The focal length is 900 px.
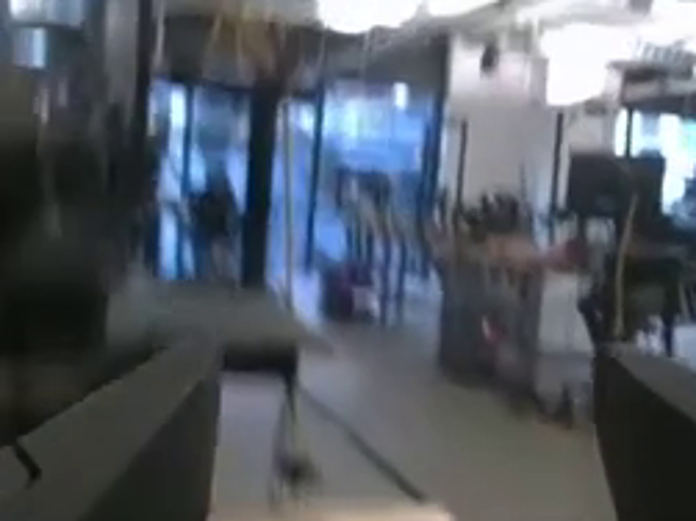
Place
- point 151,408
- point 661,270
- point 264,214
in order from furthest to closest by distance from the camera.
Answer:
point 661,270
point 264,214
point 151,408

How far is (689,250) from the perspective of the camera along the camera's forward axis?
15.156ft

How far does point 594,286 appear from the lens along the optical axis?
15.428 ft

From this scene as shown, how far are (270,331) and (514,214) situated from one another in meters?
4.114

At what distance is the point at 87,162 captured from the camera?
0.537 meters

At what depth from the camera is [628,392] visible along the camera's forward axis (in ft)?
0.317

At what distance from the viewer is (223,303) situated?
1.404 meters

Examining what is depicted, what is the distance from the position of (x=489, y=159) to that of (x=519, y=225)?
16.72 inches

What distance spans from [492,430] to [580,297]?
0.897m

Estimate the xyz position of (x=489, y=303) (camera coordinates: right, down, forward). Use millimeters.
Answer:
(809, 240, 5161)

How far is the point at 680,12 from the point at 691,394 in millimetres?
5292

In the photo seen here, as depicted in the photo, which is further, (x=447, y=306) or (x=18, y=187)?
(x=447, y=306)

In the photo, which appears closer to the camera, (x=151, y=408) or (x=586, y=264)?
(x=151, y=408)

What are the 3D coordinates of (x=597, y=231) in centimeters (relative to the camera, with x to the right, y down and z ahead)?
(129.8, -15.5, 467.4)

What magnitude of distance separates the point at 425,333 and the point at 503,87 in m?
1.511

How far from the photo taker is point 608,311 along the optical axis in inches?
181.64

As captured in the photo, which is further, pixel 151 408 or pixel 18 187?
pixel 18 187

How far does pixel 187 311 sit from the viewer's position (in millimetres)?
1294

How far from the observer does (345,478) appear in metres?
3.584

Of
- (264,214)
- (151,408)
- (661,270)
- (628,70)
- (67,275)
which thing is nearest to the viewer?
(151,408)

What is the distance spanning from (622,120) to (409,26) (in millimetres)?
1343

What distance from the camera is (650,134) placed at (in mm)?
4941

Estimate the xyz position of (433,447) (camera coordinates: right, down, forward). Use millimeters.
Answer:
(392, 844, 4127)
